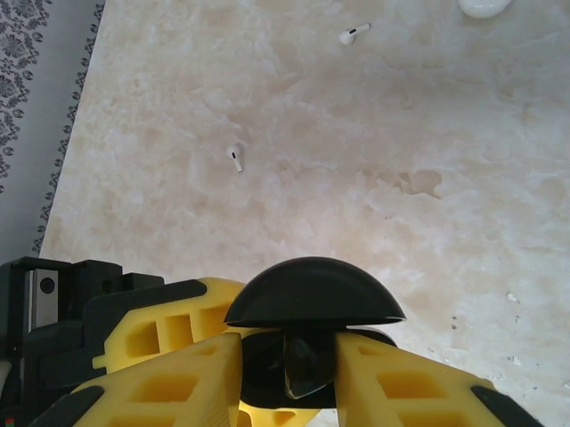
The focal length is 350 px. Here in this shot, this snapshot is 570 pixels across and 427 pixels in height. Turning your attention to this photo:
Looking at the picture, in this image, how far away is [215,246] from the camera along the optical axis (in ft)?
1.389

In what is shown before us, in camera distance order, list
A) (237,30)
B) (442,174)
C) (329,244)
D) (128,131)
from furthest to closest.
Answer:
(128,131)
(237,30)
(329,244)
(442,174)

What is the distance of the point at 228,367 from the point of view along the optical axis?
75 mm

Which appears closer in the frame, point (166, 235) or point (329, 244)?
point (329, 244)

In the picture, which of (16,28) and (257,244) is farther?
(16,28)

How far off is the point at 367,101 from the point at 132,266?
1.192ft

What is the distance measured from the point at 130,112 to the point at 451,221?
440mm

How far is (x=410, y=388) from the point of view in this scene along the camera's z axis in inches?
2.83

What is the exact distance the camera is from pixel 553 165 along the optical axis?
0.300 m

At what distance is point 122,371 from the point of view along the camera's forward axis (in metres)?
0.069

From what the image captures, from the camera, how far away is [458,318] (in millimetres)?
319

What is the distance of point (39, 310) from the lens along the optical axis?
0.124m

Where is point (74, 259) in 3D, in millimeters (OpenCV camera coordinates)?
(-313, 62, 515)

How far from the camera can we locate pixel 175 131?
1.515 ft

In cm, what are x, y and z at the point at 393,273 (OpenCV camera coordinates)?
(10.6, 5.5, 34.4)

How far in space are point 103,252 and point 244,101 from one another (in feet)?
0.950

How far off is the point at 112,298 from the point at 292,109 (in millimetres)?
329

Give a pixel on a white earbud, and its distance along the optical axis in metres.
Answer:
(235, 158), 0.416 metres
